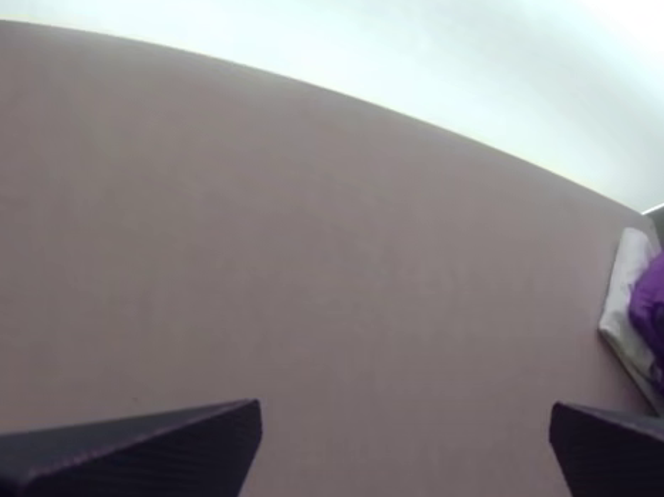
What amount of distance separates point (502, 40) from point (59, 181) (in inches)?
19.62

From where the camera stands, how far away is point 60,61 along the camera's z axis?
29.1 cm

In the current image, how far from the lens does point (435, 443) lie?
33.3 cm

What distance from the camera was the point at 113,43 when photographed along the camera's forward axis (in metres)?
0.319

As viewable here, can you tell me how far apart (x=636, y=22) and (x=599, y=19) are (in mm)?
60

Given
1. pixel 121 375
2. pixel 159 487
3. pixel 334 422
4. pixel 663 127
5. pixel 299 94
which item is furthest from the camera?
pixel 663 127

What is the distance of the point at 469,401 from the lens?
366 millimetres

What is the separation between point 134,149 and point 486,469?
351 millimetres

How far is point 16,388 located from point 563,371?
468mm

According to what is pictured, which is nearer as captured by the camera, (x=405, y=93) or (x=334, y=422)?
(x=334, y=422)

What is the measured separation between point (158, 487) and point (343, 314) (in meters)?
0.273

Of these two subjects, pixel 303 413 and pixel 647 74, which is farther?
pixel 647 74

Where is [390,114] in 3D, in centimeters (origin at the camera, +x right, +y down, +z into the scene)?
(5.2, -12.6, 44.6)

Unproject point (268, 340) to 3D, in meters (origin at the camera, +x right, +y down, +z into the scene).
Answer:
(-0.041, 0.056, 0.301)

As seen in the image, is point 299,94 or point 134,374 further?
point 299,94

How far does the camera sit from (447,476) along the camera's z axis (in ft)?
1.068

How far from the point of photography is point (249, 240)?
1.051 ft

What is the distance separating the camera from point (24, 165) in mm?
257

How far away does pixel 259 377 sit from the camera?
28.8cm

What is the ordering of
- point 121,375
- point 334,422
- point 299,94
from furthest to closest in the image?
1. point 299,94
2. point 334,422
3. point 121,375

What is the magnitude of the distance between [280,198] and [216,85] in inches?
4.06

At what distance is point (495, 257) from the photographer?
449 millimetres

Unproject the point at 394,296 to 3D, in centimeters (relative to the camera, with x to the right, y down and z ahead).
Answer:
(4.7, 3.6, 36.6)
